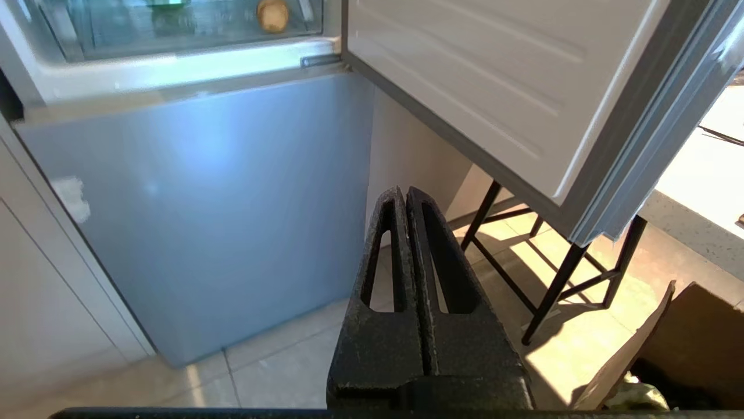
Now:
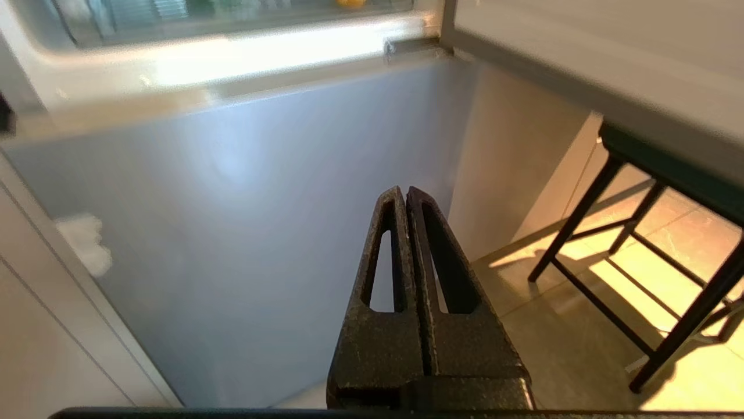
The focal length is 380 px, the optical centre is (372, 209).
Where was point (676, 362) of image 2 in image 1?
[564, 322]
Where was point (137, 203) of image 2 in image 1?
[110, 171]
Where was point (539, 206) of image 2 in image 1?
[464, 192]
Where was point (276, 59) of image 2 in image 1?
[215, 70]
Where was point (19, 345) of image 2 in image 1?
[19, 278]
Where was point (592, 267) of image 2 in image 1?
[512, 247]
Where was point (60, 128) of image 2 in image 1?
[56, 117]
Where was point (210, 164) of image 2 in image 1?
[163, 145]
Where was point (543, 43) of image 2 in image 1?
[392, 70]
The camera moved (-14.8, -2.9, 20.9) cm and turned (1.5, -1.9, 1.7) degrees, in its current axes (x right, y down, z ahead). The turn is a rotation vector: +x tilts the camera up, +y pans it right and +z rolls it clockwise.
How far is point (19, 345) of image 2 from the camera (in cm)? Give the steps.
Same point in image 1: (19, 278)
Lens distortion: small
Without the rotation = (19, 278) rotated by (-1.5, 1.9, -1.7) degrees = (42, 296)
Disparity in y = 296 - 345 = -49 px
Pixels from centre = 296 - 209 = 87 px
Depth = (focal length * move down - pixels from centre * move ahead) / disparity = (380 * (-2.9) - 87 * 20.9) / (-49) = (-1102 - 1818.3) / (-49) = -2920.3 / (-49) = 59.6 cm
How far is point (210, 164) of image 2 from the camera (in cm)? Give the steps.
Same point in image 1: (163, 145)
Lens distortion: small
Without the rotation = (163, 145) rotated by (-1.5, 1.9, -1.7) degrees = (178, 162)
Disparity in x = 178 - 210 = -32 px
Pixels from centre = 178 - 372 = -194 px
Depth = (focal length * move right - pixels from centre * move ahead) / disparity = (380 * (-14.8) - (-194) * 20.9) / (-32) = (-5624 - (-4054.6)) / (-32) = -1569.4 / (-32) = 49.0 cm
